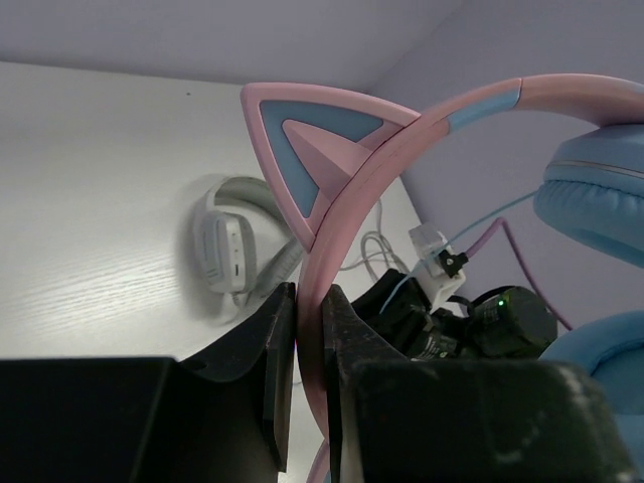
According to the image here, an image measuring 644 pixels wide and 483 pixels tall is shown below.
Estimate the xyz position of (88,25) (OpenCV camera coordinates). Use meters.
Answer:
(-0.305, -0.285, 0.501)

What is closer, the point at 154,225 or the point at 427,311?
the point at 427,311

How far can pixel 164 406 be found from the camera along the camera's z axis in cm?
3.8

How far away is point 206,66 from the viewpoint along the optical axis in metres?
0.667

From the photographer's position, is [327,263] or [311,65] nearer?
[327,263]

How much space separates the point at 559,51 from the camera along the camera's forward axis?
70.2cm

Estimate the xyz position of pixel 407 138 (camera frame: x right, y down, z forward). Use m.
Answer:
(0.024, -0.032, 0.115)

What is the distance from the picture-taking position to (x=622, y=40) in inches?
25.19

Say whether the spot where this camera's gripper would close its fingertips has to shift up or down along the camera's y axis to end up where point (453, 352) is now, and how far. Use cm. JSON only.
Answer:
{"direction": "down", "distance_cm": 9.3}

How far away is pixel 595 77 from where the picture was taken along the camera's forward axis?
4.61 inches

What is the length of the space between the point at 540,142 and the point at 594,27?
0.198m

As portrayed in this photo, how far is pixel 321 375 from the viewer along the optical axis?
0.419ft

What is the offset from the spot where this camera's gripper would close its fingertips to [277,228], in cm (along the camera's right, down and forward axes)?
(-7.5, -4.7, 51.8)

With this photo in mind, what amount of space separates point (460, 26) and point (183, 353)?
0.813 metres

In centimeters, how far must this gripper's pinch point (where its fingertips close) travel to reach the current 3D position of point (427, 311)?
26.0

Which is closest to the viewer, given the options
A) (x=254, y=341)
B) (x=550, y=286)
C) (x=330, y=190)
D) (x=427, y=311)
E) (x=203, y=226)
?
(x=254, y=341)

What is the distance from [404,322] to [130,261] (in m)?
0.349

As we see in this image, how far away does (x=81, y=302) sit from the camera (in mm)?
448

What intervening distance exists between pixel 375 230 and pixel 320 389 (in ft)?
2.343

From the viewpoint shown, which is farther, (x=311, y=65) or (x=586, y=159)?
(x=311, y=65)

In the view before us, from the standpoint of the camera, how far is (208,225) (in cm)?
51.4

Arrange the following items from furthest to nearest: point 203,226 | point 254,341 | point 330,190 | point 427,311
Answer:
point 203,226 > point 427,311 > point 330,190 > point 254,341

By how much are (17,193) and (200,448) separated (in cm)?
52.9

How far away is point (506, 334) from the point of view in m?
0.366

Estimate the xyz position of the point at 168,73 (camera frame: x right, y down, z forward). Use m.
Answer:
(-0.257, -0.284, 0.641)

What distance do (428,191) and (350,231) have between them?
86.1cm

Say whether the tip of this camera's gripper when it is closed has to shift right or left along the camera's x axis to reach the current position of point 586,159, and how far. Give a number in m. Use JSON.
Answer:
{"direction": "right", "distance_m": 0.091}
